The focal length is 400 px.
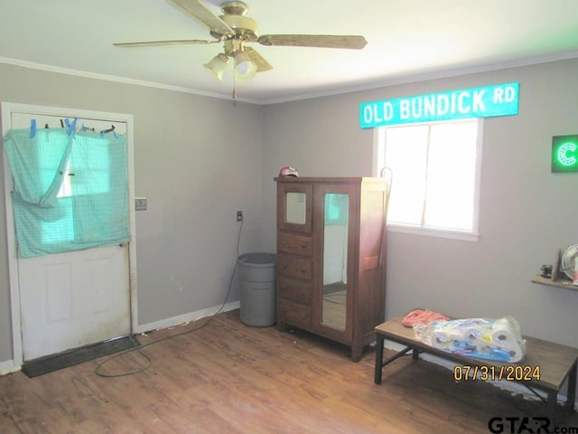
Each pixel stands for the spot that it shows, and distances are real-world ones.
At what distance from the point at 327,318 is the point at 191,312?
59.7 inches

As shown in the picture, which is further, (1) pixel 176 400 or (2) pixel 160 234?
(2) pixel 160 234

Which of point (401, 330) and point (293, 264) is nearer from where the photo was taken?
point (401, 330)

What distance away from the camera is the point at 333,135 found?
3891mm

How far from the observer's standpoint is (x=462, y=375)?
3.10 metres

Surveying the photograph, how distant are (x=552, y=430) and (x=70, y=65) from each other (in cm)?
400

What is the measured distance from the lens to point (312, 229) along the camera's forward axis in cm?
349

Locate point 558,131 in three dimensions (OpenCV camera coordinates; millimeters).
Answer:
(1766, -559, 2625)

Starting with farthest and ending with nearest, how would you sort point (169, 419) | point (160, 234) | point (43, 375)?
point (160, 234) → point (43, 375) → point (169, 419)

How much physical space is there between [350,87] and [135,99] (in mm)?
1952

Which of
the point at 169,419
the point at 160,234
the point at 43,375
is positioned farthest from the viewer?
the point at 160,234

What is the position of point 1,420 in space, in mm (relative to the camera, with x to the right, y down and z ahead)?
(-1774, 1256, 2471)

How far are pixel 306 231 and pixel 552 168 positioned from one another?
1869 millimetres

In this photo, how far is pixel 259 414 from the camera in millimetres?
2562

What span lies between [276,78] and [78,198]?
75.9 inches

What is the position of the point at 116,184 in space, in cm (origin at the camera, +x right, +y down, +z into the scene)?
(-152, -28, 351)

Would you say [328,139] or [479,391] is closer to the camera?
[479,391]

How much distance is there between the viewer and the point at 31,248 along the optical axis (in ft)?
10.1

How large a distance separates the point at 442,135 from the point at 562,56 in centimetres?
92

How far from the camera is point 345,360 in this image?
330 centimetres

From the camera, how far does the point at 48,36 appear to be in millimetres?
2395

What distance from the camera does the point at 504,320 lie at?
8.27ft

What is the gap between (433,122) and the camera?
3.23m
